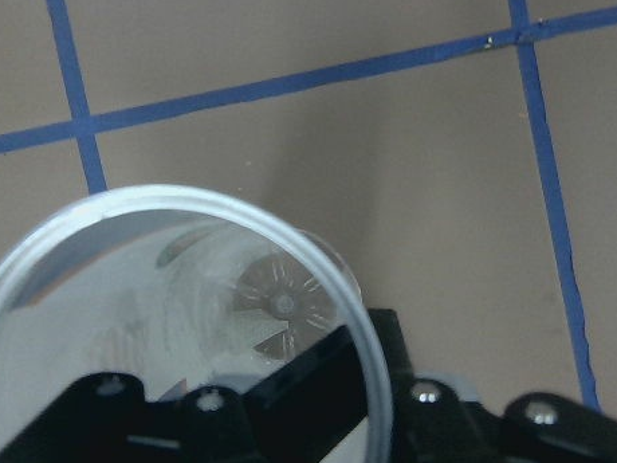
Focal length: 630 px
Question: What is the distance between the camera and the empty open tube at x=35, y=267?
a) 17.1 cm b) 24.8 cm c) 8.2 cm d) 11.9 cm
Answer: a

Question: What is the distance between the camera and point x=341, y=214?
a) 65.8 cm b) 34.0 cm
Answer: b

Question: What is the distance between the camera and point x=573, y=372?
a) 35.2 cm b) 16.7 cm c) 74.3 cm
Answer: a

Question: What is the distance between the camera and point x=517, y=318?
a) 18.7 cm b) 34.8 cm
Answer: b

